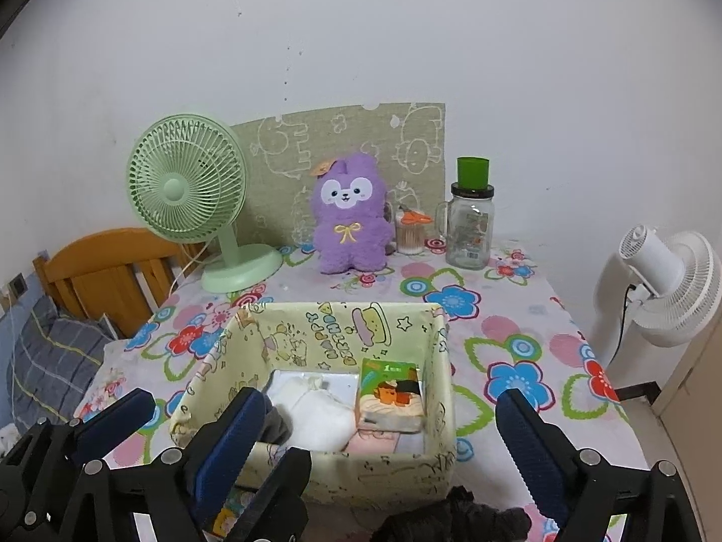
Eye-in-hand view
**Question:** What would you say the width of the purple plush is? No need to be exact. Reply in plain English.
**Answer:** The estimated width of the purple plush is 12 cm.

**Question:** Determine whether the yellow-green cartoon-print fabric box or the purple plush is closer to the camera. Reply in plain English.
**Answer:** Looking at the yellow-green cartoon-print fabric box and the purple plush, what sits nearer the lens is the yellow-green cartoon-print fabric box.

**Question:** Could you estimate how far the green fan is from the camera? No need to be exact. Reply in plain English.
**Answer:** The depth of the green fan is 35 cm.

